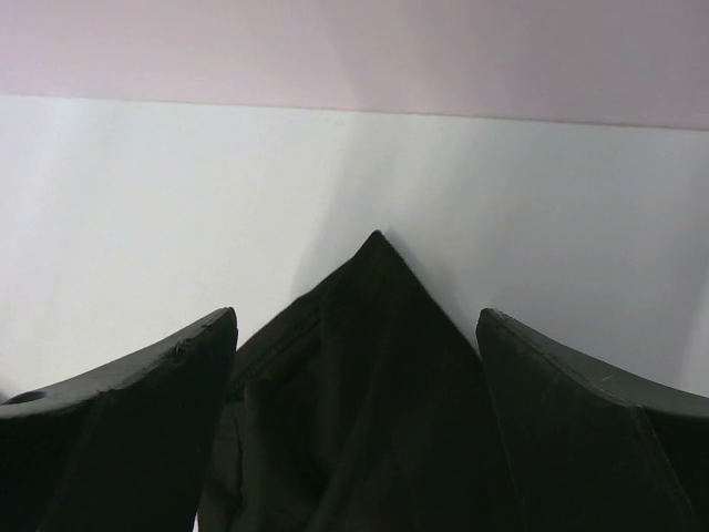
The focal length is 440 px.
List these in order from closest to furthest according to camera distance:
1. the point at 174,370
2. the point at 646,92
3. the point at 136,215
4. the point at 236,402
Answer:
the point at 174,370
the point at 646,92
the point at 236,402
the point at 136,215

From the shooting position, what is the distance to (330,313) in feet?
0.565

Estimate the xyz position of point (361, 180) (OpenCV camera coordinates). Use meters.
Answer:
(0.001, -0.039, 0.188)

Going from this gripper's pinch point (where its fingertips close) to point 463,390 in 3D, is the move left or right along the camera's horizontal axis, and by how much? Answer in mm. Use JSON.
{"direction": "right", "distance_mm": 36}

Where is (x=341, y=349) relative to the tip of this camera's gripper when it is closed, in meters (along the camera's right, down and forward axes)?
(-0.006, 0.014, 0.017)

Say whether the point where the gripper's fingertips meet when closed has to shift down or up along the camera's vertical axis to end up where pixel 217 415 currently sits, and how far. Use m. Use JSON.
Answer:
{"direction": "down", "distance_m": 0.028}

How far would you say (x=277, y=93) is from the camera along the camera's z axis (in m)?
0.210

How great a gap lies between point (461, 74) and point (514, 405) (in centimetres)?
10.8

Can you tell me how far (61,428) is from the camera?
0.064m

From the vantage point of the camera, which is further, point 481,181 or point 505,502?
point 481,181

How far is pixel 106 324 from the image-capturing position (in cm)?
25.7

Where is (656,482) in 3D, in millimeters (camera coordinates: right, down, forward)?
(42, 30, 61)

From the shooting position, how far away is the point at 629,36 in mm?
107

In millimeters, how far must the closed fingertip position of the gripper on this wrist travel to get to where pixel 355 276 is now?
26

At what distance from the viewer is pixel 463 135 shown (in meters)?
0.168

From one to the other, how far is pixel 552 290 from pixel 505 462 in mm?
56

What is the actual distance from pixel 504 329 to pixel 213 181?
0.580ft

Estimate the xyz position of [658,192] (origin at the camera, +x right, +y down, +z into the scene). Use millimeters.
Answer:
(92, -24, 132)

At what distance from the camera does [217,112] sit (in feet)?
0.811

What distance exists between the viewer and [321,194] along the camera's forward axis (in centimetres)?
19.7

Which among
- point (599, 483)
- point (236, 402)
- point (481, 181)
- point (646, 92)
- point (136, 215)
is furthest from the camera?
point (136, 215)

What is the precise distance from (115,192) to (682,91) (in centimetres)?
29.8

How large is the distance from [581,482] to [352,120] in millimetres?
165

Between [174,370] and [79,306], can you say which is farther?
[79,306]

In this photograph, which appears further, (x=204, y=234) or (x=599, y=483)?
(x=204, y=234)

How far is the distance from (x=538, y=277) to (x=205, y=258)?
0.162 meters

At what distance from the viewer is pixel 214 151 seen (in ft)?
0.791
